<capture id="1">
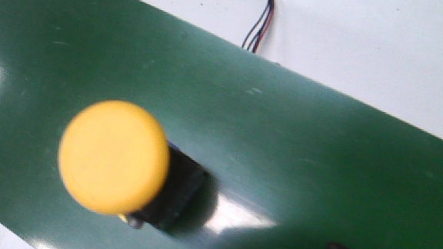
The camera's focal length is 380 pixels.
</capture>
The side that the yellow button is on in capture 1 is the left.
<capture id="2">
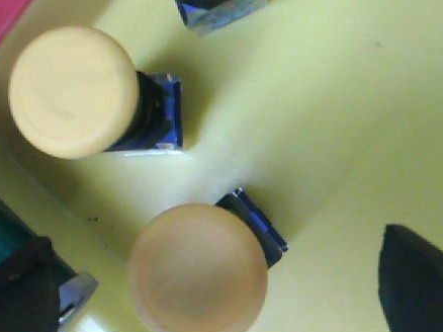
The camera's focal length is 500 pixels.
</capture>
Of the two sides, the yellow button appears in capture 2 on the left.
